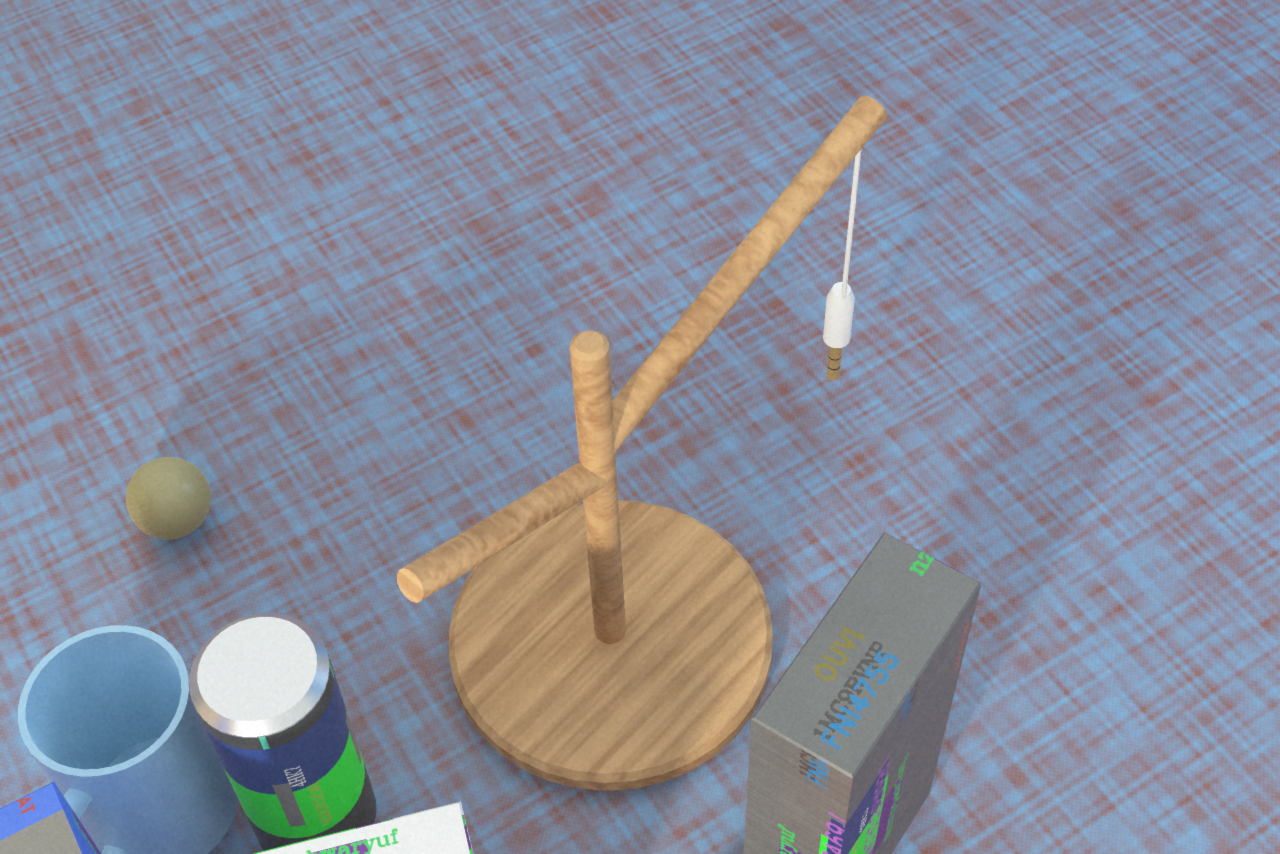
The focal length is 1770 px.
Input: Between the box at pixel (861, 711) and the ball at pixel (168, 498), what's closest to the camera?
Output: The box
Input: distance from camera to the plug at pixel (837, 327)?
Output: 83.1 cm
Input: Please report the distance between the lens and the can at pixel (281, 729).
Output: 65.7 cm
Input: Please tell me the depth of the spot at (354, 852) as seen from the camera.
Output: 60.0 cm
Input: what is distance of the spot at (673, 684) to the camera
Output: 79.5 cm
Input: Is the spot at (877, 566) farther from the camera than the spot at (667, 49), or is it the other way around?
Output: The spot at (667, 49)
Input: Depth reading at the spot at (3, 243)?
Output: 98.7 cm
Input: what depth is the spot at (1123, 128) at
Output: 102.1 cm
